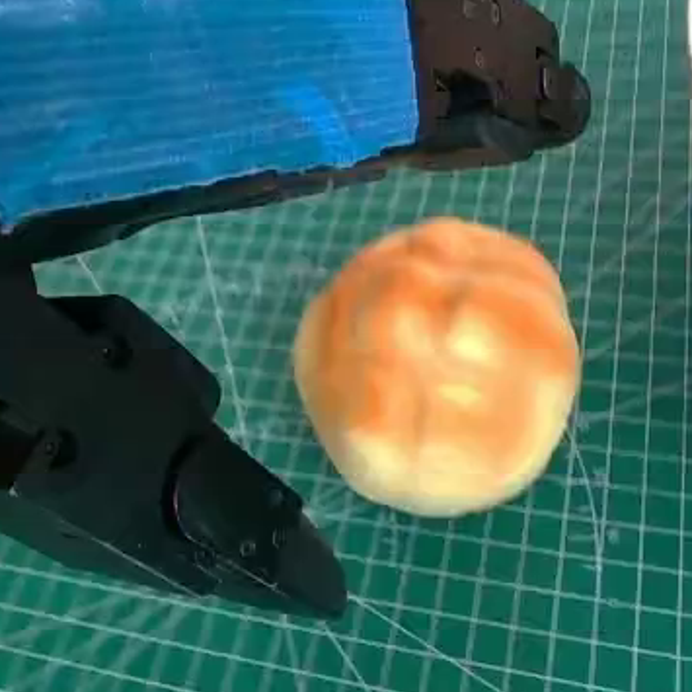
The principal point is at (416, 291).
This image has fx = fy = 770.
Measured from the camera, what are the coordinates of the round bread roll along x right, y down, z forward? Please use millimeters.

(5, 17, 175)

